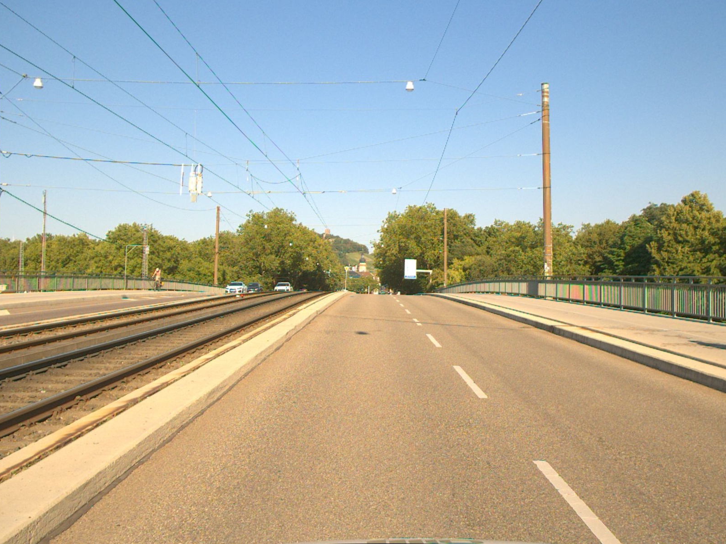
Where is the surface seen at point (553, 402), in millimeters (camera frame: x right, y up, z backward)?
(2215, -1453, -8471)

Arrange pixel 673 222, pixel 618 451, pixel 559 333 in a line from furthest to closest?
pixel 673 222 > pixel 559 333 > pixel 618 451

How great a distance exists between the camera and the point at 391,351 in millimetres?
13842

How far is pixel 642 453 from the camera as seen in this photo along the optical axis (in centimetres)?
618

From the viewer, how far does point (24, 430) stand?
6697mm

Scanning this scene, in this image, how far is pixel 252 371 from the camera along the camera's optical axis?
10.8 m

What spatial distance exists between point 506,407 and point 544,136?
3420cm

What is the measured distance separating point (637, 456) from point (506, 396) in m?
2.85

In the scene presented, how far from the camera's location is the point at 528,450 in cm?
627

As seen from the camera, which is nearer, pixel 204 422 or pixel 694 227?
pixel 204 422

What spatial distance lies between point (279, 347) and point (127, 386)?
502 cm

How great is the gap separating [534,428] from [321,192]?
34334 millimetres

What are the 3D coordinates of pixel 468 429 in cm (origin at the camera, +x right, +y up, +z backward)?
(102, -144, -704)

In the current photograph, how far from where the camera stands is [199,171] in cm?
4103

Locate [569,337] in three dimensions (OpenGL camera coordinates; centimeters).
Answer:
(483, -145, -1699)

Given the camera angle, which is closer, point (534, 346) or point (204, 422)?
point (204, 422)

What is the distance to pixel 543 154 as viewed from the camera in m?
40.2

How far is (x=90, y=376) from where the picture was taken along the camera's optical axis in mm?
10146

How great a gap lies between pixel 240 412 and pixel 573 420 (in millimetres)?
3510

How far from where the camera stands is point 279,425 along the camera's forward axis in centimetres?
716

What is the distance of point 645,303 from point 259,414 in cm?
2023

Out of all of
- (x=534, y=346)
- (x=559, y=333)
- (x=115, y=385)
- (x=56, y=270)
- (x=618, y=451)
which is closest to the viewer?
(x=618, y=451)

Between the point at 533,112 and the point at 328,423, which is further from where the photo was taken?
the point at 533,112
